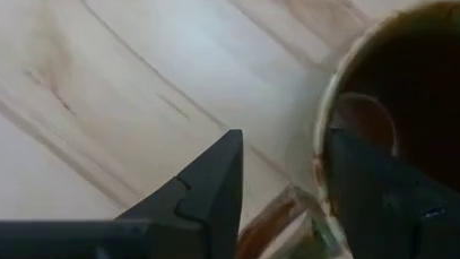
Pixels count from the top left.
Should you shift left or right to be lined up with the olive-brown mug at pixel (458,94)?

Right.

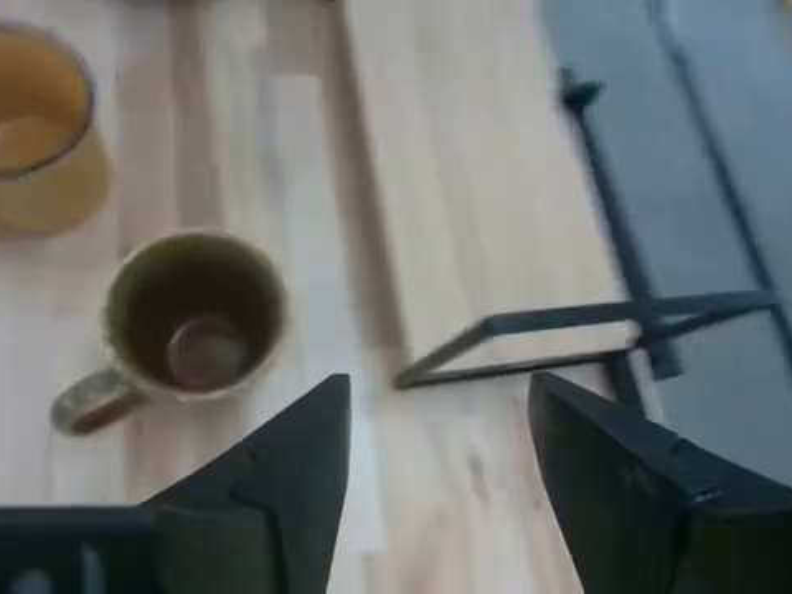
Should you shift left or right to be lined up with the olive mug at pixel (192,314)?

Left.

